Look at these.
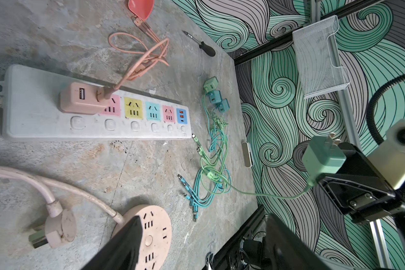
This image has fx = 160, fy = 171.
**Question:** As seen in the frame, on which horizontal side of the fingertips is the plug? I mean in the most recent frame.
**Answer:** left

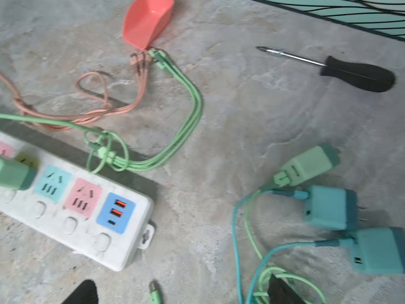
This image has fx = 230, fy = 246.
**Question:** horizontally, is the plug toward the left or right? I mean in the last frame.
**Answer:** right

